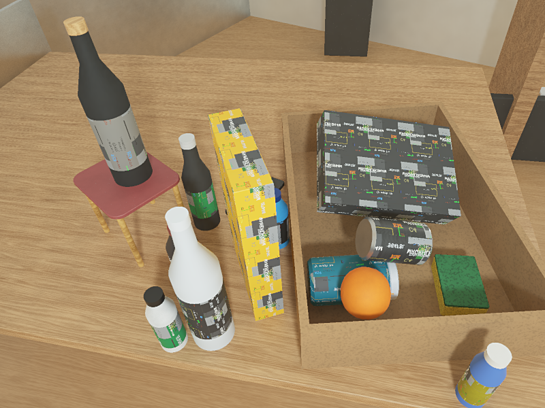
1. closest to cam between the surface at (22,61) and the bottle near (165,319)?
the bottle near (165,319)
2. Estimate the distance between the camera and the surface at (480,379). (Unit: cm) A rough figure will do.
56 cm
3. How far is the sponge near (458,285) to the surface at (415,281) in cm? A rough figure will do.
8 cm
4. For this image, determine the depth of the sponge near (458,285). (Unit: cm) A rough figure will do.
73 cm
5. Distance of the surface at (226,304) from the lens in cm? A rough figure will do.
66 cm
